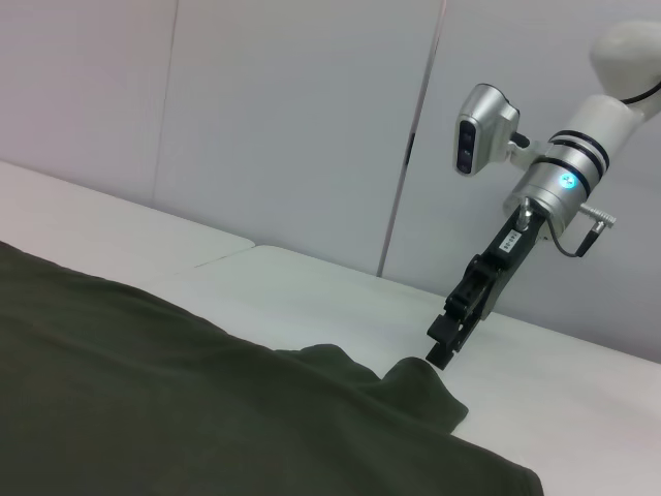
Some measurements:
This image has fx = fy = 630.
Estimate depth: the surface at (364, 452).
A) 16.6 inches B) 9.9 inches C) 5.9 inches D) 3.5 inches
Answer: A
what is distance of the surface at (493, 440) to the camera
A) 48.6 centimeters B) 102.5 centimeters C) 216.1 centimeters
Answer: A
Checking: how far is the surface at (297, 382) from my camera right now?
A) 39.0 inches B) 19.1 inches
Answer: B
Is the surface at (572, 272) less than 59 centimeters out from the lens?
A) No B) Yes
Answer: A
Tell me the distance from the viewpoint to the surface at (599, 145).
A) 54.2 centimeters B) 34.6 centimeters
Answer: A
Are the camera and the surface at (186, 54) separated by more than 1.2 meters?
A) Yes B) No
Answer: B
